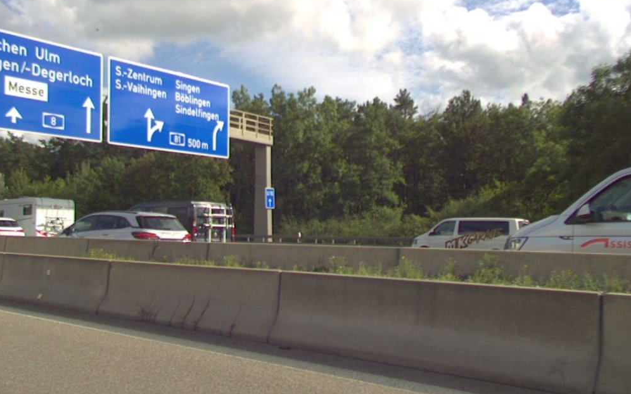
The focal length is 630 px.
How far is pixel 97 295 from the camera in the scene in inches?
379

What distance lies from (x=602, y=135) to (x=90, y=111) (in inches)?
995

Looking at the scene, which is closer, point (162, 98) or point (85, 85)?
point (85, 85)

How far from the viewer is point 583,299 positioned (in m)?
5.45

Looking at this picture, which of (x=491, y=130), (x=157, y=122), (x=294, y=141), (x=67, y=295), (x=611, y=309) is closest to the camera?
(x=611, y=309)

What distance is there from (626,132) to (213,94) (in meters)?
23.7

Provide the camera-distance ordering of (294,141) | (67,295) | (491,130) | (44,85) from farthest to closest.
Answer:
(491,130), (294,141), (44,85), (67,295)

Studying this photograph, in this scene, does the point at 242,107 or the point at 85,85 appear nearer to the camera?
the point at 85,85

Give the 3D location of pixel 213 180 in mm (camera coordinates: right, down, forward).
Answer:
(-9477, -1483, 57888)

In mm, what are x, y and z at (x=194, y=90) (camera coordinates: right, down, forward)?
(-6973, -5866, 35764)

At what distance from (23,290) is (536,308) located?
889 centimetres

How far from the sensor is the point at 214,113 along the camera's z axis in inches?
1456

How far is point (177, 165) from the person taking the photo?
170 feet

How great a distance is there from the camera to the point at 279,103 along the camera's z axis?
158ft

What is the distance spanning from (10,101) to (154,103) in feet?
26.2

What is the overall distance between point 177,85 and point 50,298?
25.9 metres

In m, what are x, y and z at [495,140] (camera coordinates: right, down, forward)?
(17.34, -5.32, 62.94)

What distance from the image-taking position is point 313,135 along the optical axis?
47.4 meters

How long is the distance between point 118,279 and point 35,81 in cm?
2199

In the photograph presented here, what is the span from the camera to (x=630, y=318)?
5210 millimetres

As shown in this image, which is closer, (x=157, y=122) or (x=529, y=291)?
(x=529, y=291)

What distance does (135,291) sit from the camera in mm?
9030

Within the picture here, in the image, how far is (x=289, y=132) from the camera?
154ft
